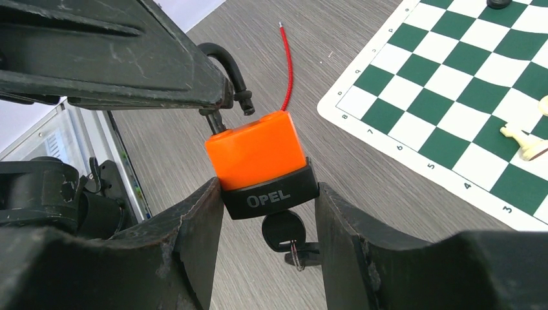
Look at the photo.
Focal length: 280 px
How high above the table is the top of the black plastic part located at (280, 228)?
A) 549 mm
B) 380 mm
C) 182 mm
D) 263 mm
C)

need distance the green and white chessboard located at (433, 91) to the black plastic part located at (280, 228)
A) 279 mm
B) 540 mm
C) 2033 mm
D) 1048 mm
A)

